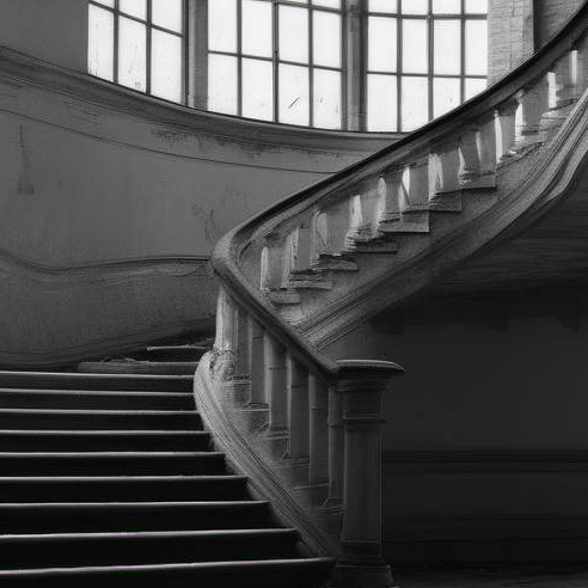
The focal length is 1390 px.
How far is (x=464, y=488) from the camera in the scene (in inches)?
439

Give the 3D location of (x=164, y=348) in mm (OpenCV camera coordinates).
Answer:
(-939, 396, 10275)

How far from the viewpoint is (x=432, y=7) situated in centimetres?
1326

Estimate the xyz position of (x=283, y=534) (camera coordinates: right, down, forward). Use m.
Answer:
(-0.05, 1.16, 6.73)

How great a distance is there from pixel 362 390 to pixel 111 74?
18.9 ft

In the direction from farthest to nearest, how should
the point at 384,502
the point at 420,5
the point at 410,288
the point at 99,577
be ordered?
1. the point at 420,5
2. the point at 384,502
3. the point at 410,288
4. the point at 99,577

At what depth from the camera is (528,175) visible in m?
8.36

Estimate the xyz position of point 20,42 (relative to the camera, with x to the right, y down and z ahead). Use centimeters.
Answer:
(-201, -186, 1053)

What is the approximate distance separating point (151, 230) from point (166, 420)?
356cm

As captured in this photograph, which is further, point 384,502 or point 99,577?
point 384,502

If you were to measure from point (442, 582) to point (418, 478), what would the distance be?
5.90 ft

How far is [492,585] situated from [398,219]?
100.0 inches

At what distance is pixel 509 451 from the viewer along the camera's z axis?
11147 mm

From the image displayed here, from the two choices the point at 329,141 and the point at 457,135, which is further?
the point at 329,141

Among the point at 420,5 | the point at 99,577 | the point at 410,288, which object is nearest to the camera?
the point at 99,577

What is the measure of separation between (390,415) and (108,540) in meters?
5.11

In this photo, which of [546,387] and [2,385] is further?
[546,387]

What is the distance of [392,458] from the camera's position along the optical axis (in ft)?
36.5

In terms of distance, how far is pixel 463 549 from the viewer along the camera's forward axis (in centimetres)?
1105

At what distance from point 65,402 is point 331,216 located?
2119mm

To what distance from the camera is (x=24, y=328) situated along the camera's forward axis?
1037cm

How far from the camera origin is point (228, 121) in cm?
1188

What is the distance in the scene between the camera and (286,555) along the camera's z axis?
6737 millimetres
